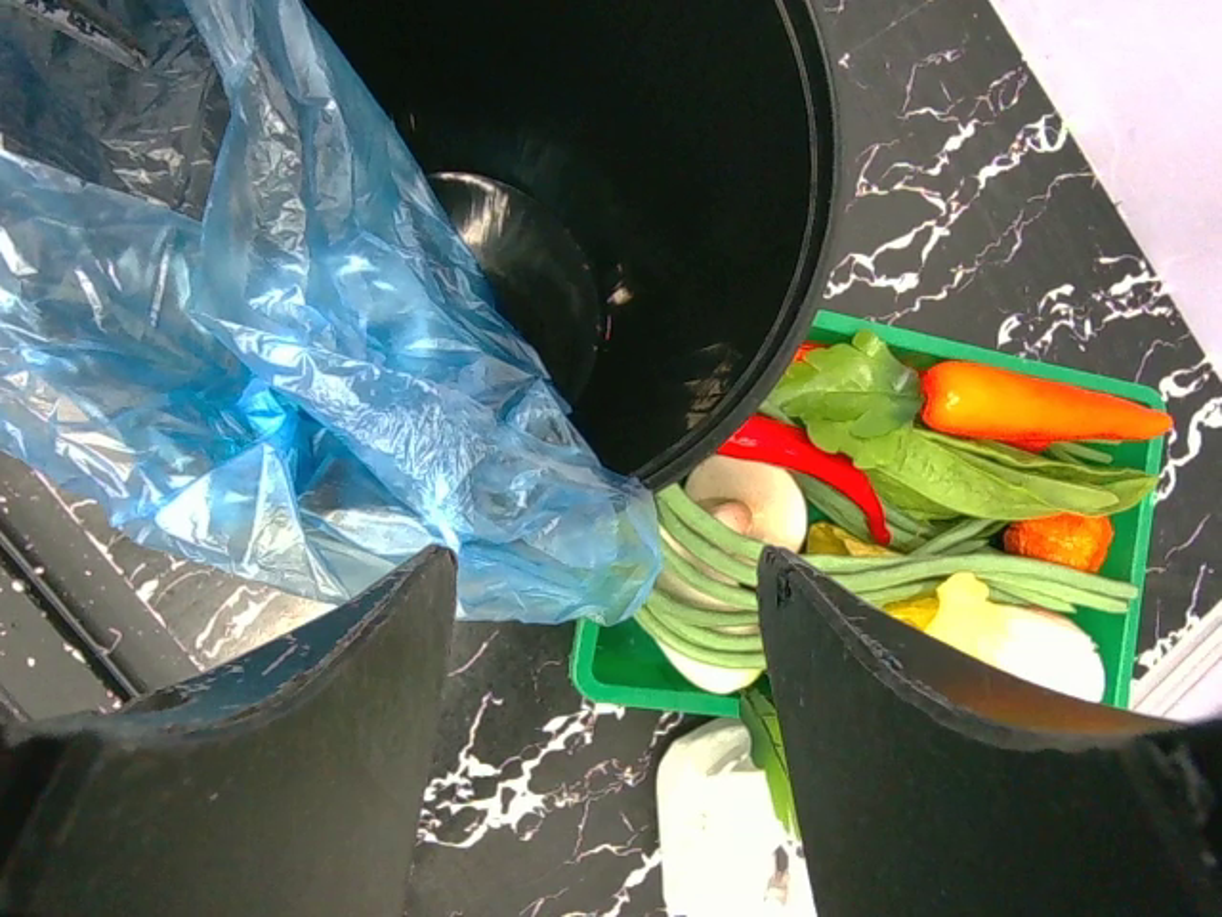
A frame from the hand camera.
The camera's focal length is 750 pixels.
the carrot near (974, 400) span across: 3.8 cm
the trash bin near (625, 157) or the green tray near (621, 667) in front: The trash bin
farther target (the small blue trash bag near (260, 354), the carrot near (974, 400)): The carrot
